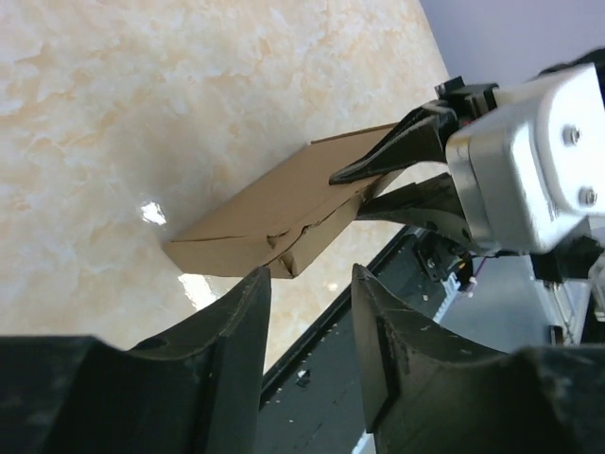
Q1. Right or left: which way to slide the gripper toward the box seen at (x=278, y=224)? Tell me briefly.
A1. Going by the photo, left.

Q2. Along the viewing direction, how far away is the box (cm)? Tell me briefly.
A2. Roughly 21.6 centimetres from the viewpoint.

